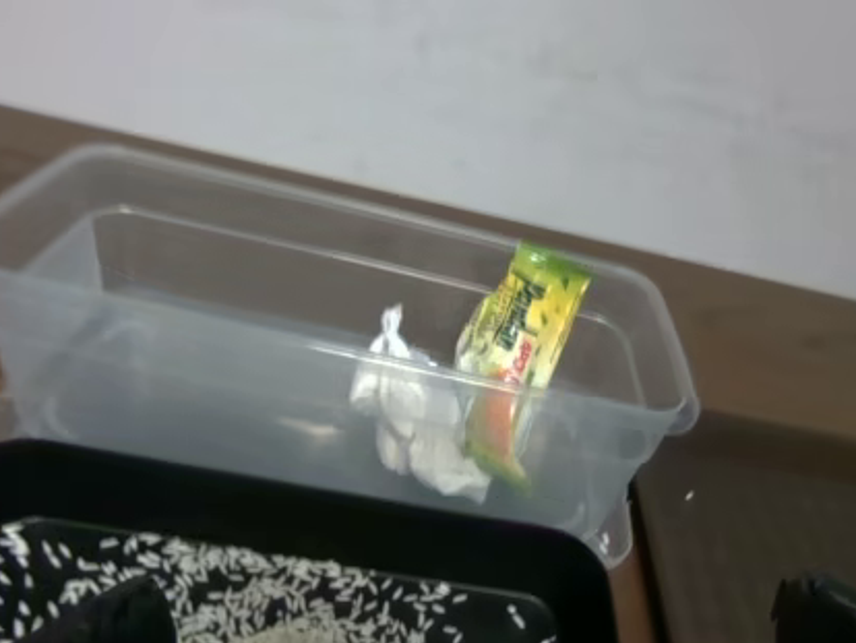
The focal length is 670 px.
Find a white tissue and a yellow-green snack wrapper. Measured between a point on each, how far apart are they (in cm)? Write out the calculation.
White tissue: at (416, 410), depth ≈ 28.1 cm
Yellow-green snack wrapper: at (517, 329), depth ≈ 37.1 cm
Difference in the image plane ≈ 6.3 cm
Depth difference = 37.1 - 28.1 = 9.0 cm
Straight-line distance = sqrt(difference in the image plane^2 + depth difference^2) = sqrt(6.3^2 + 9.0^2) = 11.0 cm
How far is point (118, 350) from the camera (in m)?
0.272
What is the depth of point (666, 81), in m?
0.553
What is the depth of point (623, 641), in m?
0.312
